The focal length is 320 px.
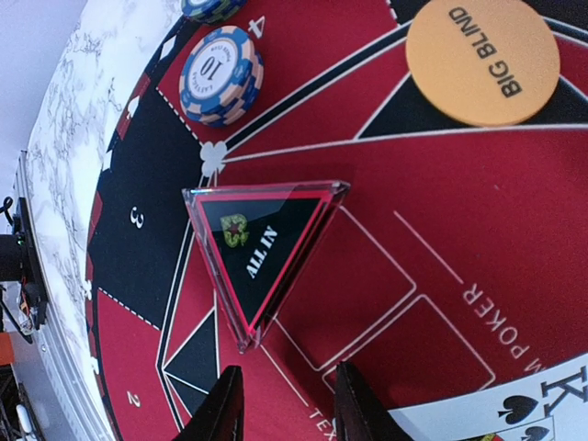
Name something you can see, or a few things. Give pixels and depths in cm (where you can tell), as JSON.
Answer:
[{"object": "clear triangular all-in marker", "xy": [262, 243]}, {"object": "orange big-blind disc", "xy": [482, 60], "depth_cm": 7.2}]

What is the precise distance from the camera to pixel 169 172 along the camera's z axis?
14.7 cm

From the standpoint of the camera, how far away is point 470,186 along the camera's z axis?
0.078 m

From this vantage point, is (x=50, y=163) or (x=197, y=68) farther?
(x=50, y=163)

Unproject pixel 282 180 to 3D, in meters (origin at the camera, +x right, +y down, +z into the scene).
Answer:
(-0.001, -0.013, 0.111)

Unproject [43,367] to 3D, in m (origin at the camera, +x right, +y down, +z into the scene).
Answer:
(-0.321, 0.197, 0.301)

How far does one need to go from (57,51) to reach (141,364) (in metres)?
0.472

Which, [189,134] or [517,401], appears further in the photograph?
[189,134]

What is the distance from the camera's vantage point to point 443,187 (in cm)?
8.2

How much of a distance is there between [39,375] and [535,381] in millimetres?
536

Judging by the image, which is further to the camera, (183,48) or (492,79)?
(183,48)

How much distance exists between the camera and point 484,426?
6.8 centimetres

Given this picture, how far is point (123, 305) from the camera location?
6.58 inches

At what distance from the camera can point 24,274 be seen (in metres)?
0.298

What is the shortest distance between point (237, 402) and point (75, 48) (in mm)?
405

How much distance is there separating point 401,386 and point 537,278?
2.02 inches

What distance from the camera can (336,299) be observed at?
0.320ft

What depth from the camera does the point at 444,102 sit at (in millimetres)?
79
